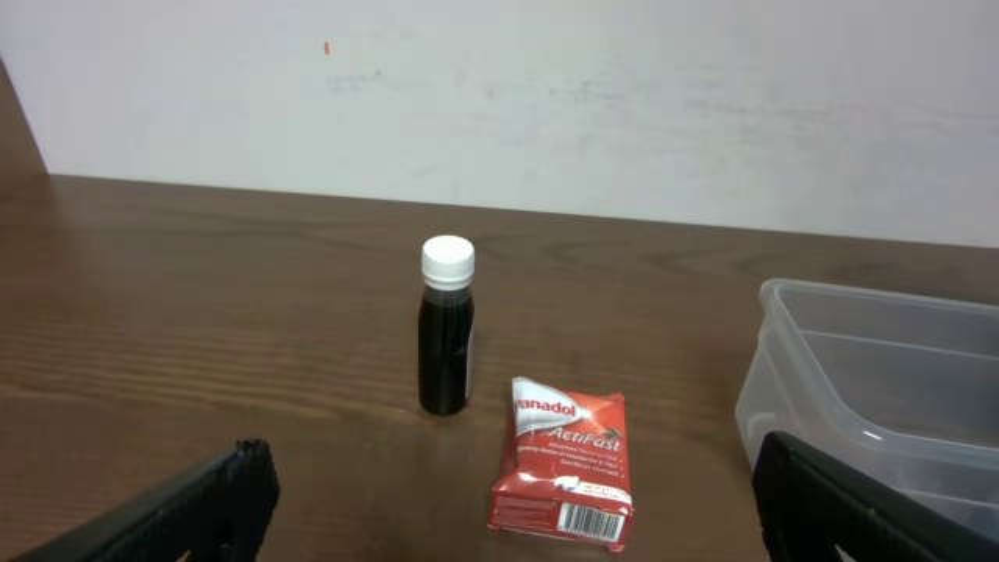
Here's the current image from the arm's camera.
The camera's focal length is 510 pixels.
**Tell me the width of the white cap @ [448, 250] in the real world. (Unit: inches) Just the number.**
1.1

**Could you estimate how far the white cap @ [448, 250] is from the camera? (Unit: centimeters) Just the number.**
28.1

